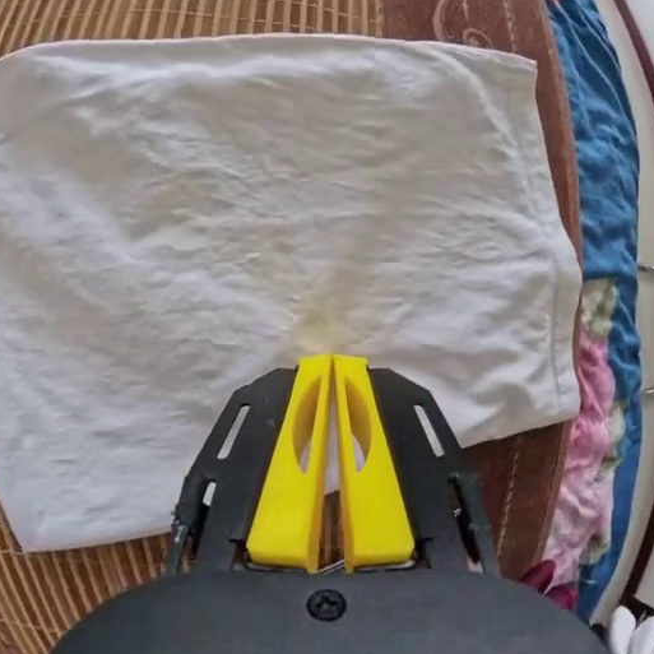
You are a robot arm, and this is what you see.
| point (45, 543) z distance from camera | 277mm |
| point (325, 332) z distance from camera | 365mm |
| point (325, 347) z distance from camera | 360mm |
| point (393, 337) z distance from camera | 376mm |
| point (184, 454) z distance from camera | 316mm |
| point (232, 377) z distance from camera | 325mm |
